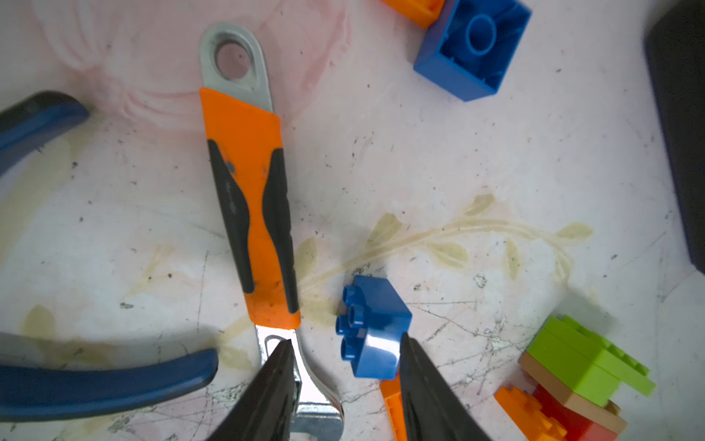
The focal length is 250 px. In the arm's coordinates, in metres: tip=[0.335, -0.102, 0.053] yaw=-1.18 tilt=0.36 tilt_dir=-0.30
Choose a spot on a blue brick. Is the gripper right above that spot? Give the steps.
Blue brick: at (382, 316)
Where the gripper would land: (331, 301)
Offset right in the image ≈ 0.016 m
Offset up in the image ≈ 0.008 m, ignoring height (the point only appears below the landing spot because of the viewpoint)
Image right, in the arm's axes = (cos(yaw), sin(yaw)) = (cos(-1.18), sin(-1.18)) = (0.381, -0.925)
Image up, in the arm's axes = (-sin(yaw), cos(yaw)) = (0.925, 0.381)
Move = offset right × image right + offset up × image up = 0.016 × (0.381, -0.925) + 0.008 × (0.925, 0.381) = (0.013, -0.012) m
New position = tip + move = (0.335, -0.102) + (0.013, -0.012) = (0.348, -0.114) m
Length of the move = √(0.013² + (-0.012)²) = 0.018 m
Lined up (within 0.02 m)? 0.018 < 0.02, so yes
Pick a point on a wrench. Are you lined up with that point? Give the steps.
Wrench: at (247, 191)
Where the gripper would land: (331, 301)
Offset right in the image ≈ -0.035 m
Offset up in the image ≈ 0.058 m
Image right, in the arm's axes = (cos(yaw), sin(yaw)) = (cos(-1.18), sin(-1.18)) = (0.381, -0.925)
Image up, in the arm's axes = (-sin(yaw), cos(yaw)) = (0.925, 0.381)
Move = offset right × image right + offset up × image up = -0.035 × (0.381, -0.925) + 0.058 × (0.925, 0.381) = (0.040, 0.054) m
New position = tip + move = (0.335, -0.102) + (0.040, 0.054) = (0.375, -0.048) m
Length of the move = √(0.040² + 0.054²) = 0.067 m
Lined up (within 0.02 m)? 0.067 ≥ 0.02, so no
